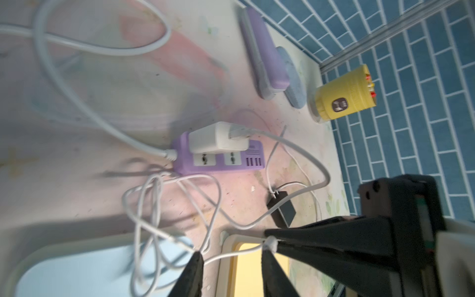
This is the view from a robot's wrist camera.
Operator: Starting at the camera, which would the arm touch after the longer straight move, the white adapter or the purple power strip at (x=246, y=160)?
Robot: the purple power strip
Operator: A rope from the camera is just long enough to reach the white adapter. Would it reach the purple power strip too?
Robot: no
